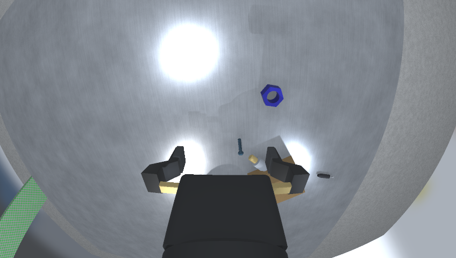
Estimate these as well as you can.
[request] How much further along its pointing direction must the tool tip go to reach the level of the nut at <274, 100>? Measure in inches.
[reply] 2.7 in
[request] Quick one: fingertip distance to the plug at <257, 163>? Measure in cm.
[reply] 10.1 cm
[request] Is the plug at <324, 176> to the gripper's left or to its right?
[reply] Right
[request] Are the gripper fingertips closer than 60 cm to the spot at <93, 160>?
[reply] Yes
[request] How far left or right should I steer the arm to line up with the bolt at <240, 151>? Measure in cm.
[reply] 2.3 cm to the right
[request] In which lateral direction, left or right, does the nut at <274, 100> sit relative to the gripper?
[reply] Right
